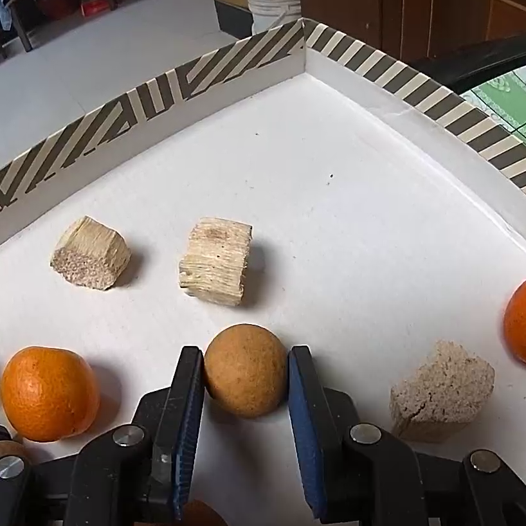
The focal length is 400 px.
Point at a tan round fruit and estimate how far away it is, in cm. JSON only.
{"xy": [247, 361], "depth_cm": 10.8}
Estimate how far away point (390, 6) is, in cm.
104.2
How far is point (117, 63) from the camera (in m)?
2.08
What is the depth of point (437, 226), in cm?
14.9
